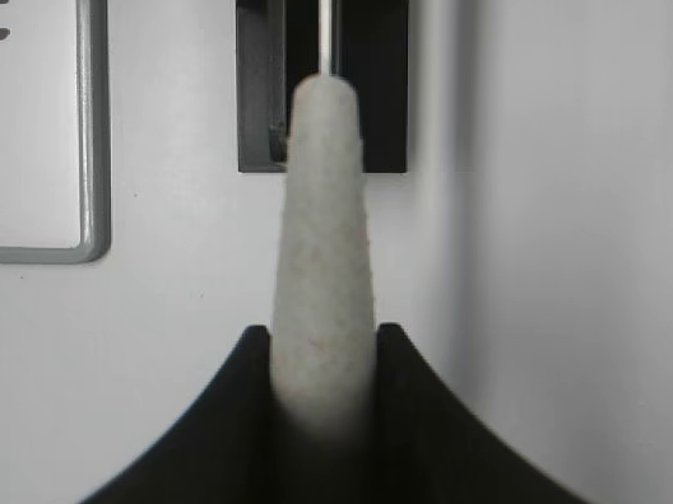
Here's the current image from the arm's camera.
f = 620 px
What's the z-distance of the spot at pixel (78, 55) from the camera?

Approx. 28.3 centimeters

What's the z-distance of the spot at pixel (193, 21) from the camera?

Approx. 28.7 centimeters

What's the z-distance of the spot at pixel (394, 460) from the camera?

Approx. 9.1 centimeters

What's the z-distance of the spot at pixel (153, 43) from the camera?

Approx. 28.8 centimeters

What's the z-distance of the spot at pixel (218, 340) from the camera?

Approx. 30.3 centimeters

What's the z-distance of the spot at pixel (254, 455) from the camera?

Approx. 8.5 centimeters

